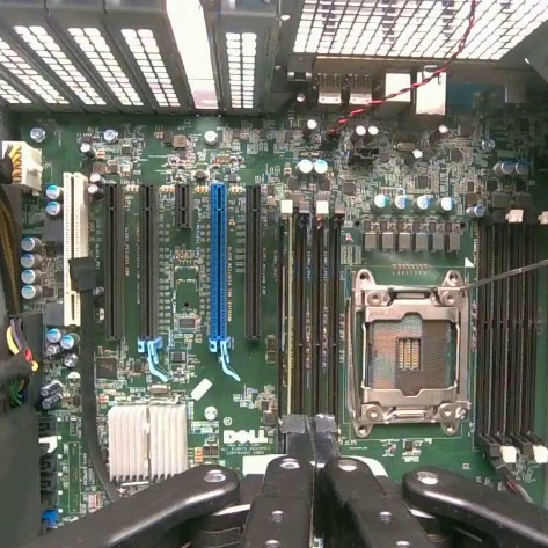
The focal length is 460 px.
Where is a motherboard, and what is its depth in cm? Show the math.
Position in the image: (286, 263)
Opposite edges: (45, 318), (546, 308)
Size in pixels = sqrt((546 - 45)**2 + (318 - 308)**2) = 501 px
Real size ~ 30.8 cm
Distance = focal length * real size / size in pixels = 460 * 30.8 / 501 = 28.3 cm
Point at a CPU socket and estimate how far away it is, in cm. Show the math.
Position in the image: (408, 330)
Opposite edges: (407, 286), (407, 422)
Size in pixels = 422 - 286 = 136 px
Real size ~ 8.3 cm
Distance = focal length * real size / size in pixels = 460 * 8.3 / 136 = 28.1 cm
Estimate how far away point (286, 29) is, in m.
0.212
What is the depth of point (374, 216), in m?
0.279
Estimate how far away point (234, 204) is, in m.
0.274
